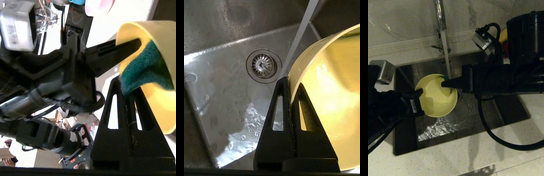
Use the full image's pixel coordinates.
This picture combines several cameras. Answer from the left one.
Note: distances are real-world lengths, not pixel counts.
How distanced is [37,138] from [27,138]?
0.03 meters

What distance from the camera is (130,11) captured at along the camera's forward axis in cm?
40.1

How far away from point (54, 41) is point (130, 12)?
2.197 ft

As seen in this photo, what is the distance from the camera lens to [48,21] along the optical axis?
39.35 inches

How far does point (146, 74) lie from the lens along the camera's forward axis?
10.4 cm

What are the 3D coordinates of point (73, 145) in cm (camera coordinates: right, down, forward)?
(-4.6, 19.9, 55.2)

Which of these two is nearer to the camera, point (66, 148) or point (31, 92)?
point (31, 92)

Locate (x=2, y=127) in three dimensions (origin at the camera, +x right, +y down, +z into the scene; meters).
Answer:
(-0.201, 0.093, 0.404)

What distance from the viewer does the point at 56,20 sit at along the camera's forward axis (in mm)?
949

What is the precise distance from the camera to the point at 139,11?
371mm

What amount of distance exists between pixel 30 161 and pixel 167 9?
1.55 m

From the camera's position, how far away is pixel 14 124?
430mm

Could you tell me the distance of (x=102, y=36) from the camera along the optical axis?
0.52m

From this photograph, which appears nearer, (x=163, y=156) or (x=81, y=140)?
(x=163, y=156)

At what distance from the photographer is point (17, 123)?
0.43 metres

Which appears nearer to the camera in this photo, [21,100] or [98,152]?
[98,152]

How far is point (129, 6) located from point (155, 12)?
8.7 cm

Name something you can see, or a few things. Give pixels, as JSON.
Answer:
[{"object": "pink bowl", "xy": [98, 6]}, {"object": "sponge", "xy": [145, 69]}]
